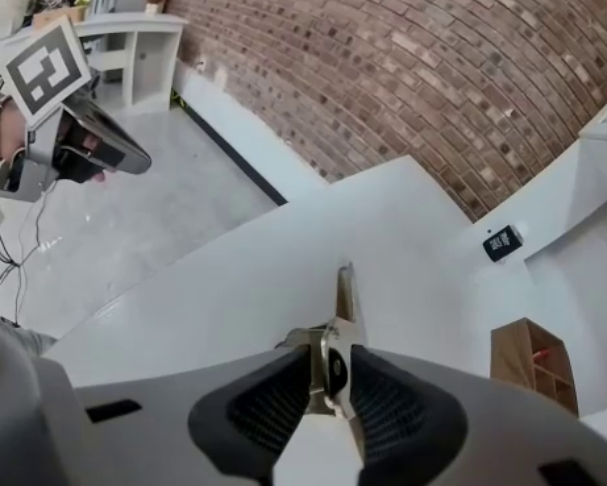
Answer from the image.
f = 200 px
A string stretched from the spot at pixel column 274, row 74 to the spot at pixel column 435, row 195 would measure 1034 millimeters.
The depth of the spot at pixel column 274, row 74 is 908 millimeters.
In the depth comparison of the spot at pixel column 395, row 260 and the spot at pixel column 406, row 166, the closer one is the spot at pixel column 395, row 260.
